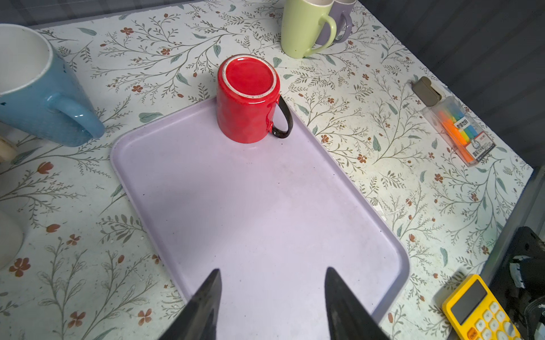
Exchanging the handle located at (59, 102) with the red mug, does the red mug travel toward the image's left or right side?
left
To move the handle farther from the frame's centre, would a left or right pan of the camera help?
right
